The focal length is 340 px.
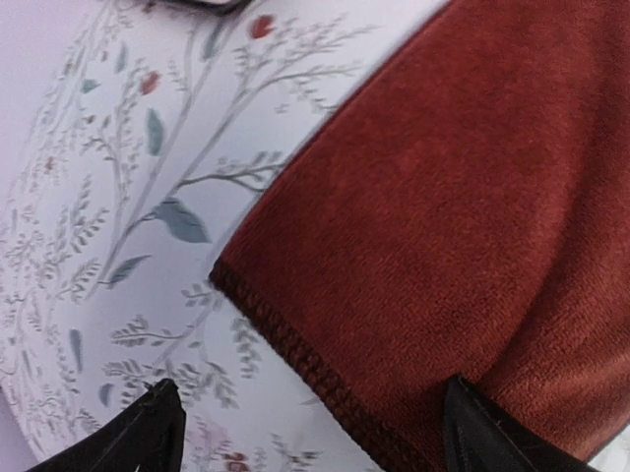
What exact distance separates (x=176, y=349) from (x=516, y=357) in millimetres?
136

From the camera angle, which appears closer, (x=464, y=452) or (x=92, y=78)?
(x=464, y=452)

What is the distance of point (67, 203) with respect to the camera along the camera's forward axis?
0.614ft

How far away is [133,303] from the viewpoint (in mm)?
152

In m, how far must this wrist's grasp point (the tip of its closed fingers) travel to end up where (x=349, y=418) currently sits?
0.02

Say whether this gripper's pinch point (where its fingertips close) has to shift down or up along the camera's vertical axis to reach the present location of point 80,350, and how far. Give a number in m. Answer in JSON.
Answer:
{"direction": "down", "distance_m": 0.026}

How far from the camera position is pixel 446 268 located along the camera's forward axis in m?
0.10

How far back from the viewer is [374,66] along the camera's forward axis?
0.12 metres

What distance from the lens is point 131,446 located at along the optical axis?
0.06 meters

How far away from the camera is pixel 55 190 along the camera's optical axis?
19.7cm

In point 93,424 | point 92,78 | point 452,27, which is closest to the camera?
point 452,27

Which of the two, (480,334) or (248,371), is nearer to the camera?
(480,334)

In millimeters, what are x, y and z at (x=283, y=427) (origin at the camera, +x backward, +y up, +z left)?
(-117, -78, 11)

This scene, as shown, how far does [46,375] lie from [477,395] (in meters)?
0.29

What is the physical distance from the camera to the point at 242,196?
131 mm

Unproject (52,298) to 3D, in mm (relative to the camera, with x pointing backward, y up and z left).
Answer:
(-190, -49, 188)

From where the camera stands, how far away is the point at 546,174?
0.283ft

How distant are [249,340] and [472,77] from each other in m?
0.13

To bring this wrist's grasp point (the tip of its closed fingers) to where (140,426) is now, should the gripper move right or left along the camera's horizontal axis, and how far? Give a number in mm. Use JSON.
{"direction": "left", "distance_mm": 44}

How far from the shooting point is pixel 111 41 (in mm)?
189

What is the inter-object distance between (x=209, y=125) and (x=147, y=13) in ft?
0.41

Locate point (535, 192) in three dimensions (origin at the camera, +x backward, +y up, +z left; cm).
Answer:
(-8.7, 1.2, -6.8)

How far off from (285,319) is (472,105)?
3.86 inches

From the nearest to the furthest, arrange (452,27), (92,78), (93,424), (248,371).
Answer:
(452,27) < (248,371) < (93,424) < (92,78)

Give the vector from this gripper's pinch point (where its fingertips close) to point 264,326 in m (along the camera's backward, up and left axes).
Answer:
(-0.028, 0.016, 0.018)

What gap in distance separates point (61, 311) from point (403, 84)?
0.802ft
